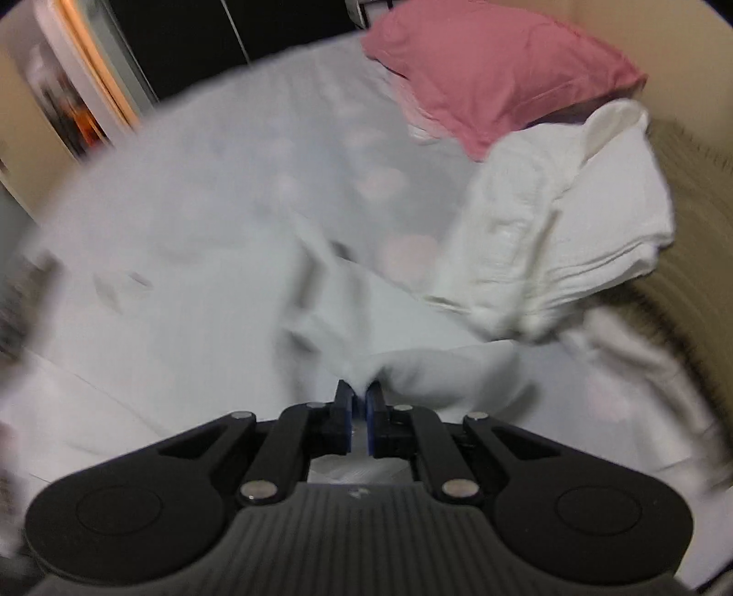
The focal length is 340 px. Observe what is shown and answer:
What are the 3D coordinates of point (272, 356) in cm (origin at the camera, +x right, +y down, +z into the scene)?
(-9.0, 5.2, 34.4)

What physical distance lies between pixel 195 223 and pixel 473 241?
1.491ft

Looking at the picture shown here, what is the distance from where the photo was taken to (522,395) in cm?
28.3

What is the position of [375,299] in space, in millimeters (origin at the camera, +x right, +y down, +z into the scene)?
(14, -5, 312)

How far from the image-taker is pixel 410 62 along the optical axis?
1.954 feet

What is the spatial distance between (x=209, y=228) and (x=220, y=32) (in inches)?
76.31

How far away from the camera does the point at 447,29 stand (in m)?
0.52

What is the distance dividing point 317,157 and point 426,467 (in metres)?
0.58

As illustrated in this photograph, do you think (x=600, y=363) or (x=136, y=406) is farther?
(x=136, y=406)

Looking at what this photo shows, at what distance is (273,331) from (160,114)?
1296 millimetres

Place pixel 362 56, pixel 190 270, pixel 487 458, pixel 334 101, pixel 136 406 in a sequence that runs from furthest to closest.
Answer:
pixel 362 56, pixel 334 101, pixel 190 270, pixel 136 406, pixel 487 458

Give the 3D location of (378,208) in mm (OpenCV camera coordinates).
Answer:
(25, -132, 454)

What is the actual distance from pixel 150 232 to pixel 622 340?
0.73 m

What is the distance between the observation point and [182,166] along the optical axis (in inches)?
26.98

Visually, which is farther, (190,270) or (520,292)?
(190,270)

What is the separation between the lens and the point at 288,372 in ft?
1.09

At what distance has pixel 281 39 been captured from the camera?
5.299ft

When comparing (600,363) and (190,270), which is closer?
(600,363)

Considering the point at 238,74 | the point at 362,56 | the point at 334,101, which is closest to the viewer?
the point at 334,101

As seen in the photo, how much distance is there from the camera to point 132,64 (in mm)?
1400

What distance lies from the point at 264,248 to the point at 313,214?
0.10 m

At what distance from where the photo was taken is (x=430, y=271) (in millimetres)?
378

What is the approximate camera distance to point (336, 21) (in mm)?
1576
